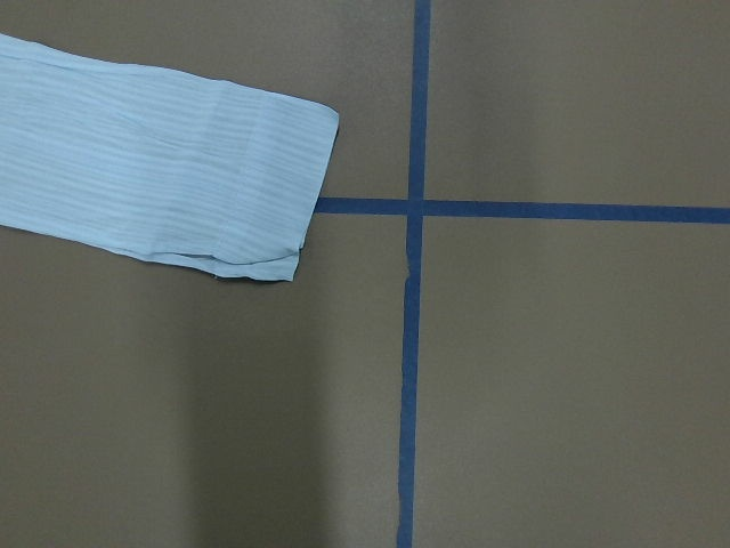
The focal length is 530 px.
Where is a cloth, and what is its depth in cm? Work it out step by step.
Pixel: (143, 162)
Endpoints: (131, 256), (171, 70)
Apparent size = √((171 - 131)² + (256 - 70)²) = 190 px
Physical size ≈ 12.2 cm
Distance = focal length · physical size / apparent size = 530 · 12.2 / 190 = 34.0 cm
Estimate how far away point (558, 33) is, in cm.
33.3
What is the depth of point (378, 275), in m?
0.335
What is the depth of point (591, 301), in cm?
33.3
